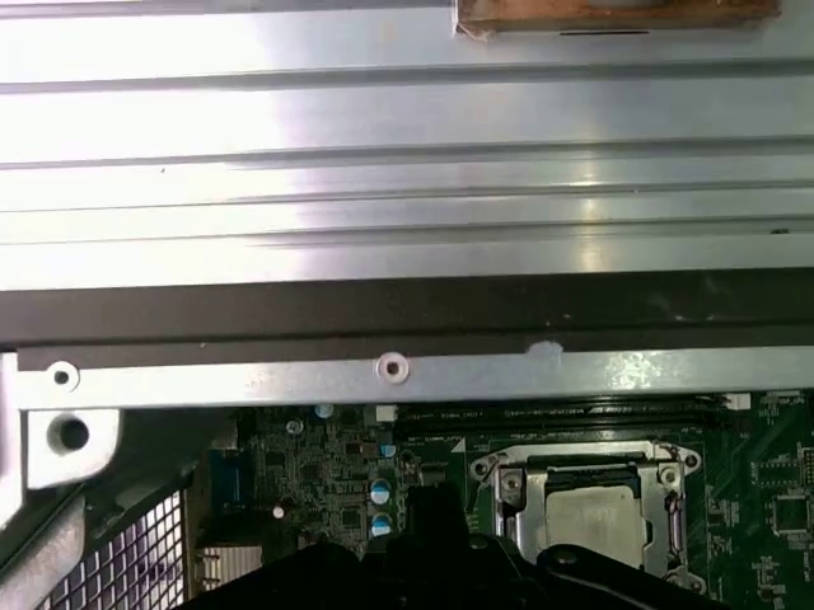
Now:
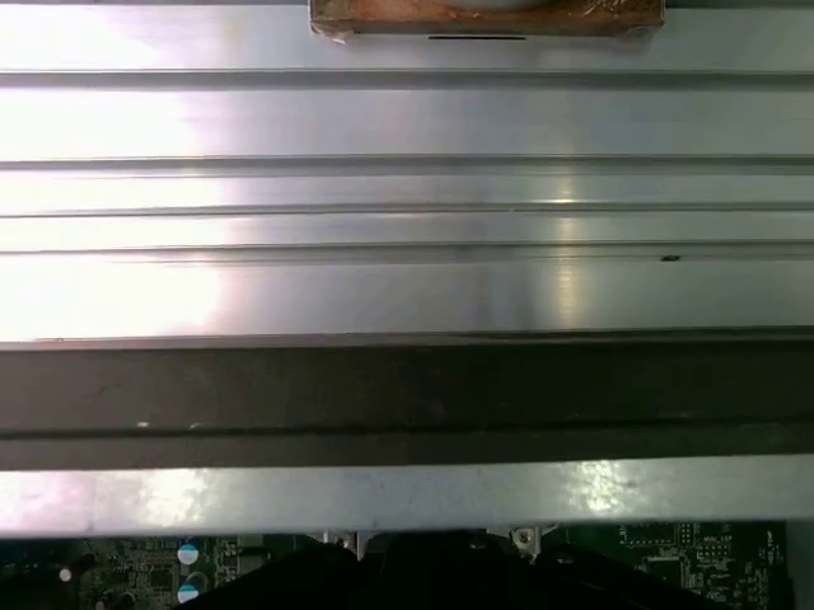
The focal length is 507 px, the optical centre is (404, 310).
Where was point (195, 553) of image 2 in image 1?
[386, 494]
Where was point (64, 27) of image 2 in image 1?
[232, 34]
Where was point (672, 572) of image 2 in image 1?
[798, 509]
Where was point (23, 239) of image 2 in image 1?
[197, 225]
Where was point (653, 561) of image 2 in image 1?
[781, 499]
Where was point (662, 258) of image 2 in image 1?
[771, 231]
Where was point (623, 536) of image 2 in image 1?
[755, 477]
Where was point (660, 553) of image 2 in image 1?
[788, 492]
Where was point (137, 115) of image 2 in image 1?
[299, 111]
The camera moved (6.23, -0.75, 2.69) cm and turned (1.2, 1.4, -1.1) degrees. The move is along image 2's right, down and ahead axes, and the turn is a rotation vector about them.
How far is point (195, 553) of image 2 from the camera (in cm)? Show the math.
In image 1: (386, 494)
Lens distortion: small
With the camera's turn undone = (386, 494) rotated by (-1.2, -1.4, 1.1) degrees = (370, 506)
Parallax in x = 370 - 195 = 175 px
Pixels from centre = 370 - 404 = -34 px
Depth = (focal length · move right - pixels from centre · move ahead) / parallax = (507 · 6.23 - (-34) · 2.69) / 175 = (3158.61 - (-91.46)) / 175 = 3250.07 / 175 = 18.6 cm
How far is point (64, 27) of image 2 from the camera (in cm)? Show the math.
In image 1: (232, 34)
Lens distortion: small
With the camera's turn undone = (232, 34) rotated by (-1.2, -1.4, 1.1) degrees = (225, 42)
Parallax in x = 225 - 64 = 161 px
Pixels from centre = 225 - 404 = -179 px
Depth = (focal length · move right - pixels from centre · move ahead) / parallax = (507 · 6.23 - (-179) · 2.69) / 161 = (3158.61 - (-481.51)) / 161 = 3640.12 / 161 = 22.6 cm
